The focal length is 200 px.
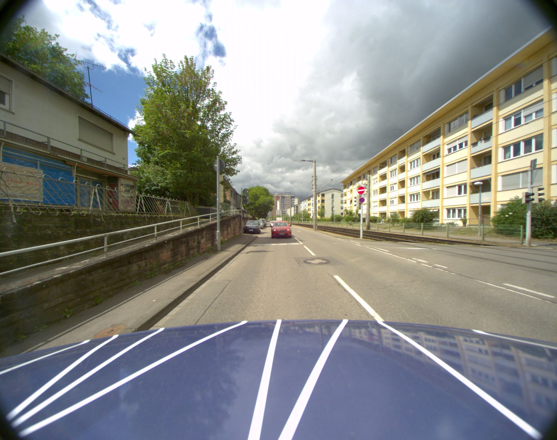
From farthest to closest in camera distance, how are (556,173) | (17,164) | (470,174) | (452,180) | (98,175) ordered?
(452,180)
(470,174)
(556,173)
(98,175)
(17,164)

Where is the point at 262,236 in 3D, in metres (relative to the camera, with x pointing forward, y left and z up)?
(19.94, 1.69, -1.43)

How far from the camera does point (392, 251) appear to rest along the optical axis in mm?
9677

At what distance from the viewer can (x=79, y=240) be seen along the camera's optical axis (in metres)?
5.49

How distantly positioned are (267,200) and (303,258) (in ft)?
119

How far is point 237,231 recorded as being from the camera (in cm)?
1607

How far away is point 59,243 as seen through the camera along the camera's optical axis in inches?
198

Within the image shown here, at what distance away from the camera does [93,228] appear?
5926 mm

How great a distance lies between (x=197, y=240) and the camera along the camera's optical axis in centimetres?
780

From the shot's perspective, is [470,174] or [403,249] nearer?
[403,249]

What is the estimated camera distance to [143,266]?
4603 mm

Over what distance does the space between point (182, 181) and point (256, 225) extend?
12466 mm

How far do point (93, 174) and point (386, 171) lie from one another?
43.1 m

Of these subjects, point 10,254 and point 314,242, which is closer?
point 10,254

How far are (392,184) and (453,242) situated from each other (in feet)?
87.8

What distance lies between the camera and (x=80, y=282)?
3.08 metres

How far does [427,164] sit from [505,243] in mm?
19193

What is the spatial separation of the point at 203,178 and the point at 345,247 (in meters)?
9.49

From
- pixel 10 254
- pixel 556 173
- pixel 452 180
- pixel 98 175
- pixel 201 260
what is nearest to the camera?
pixel 10 254

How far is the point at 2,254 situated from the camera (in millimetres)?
3974

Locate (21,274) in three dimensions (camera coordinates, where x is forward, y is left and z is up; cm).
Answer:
(417, 550, -112)

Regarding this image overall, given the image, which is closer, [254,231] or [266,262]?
[266,262]

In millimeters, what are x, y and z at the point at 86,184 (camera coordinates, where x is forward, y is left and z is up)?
(12105, 11948, 2308)
